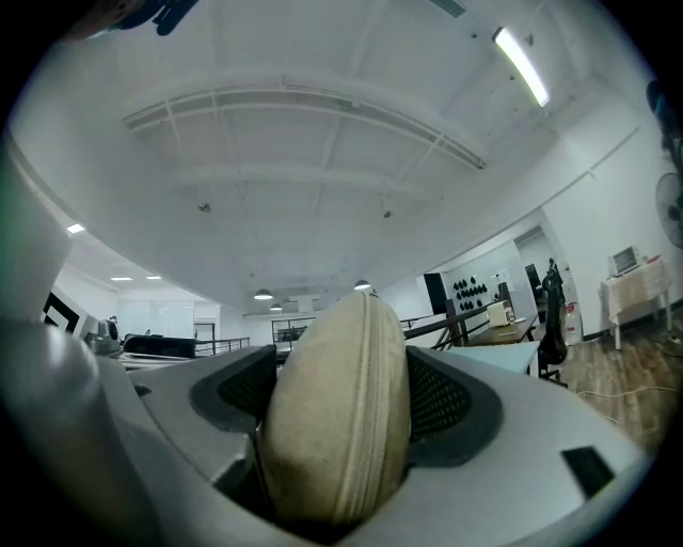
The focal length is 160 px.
[request] Guess how far pixel (231, 256) is from the lens.
[reply] 4.55 m
[request] Guess how far pixel (235, 240) is from the lens.
[reply] 3.92 m
[request] Guess how far pixel (416, 196) is from the lens.
[reply] 3.18 m
[request] Guess how far pixel (260, 253) is from the lens.
[reply] 4.69 m
[request] Guess how far pixel (326, 152) is from the lens.
[reply] 2.21 m
[request] Guess how far pixel (374, 215) is from the lens.
[reply] 3.88 m
